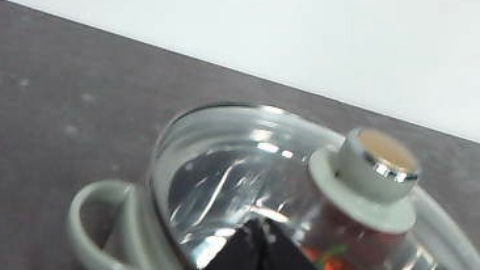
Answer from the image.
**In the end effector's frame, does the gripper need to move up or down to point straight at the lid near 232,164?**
Down

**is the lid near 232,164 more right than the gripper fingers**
Nope

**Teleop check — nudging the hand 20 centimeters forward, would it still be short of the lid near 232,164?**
Yep

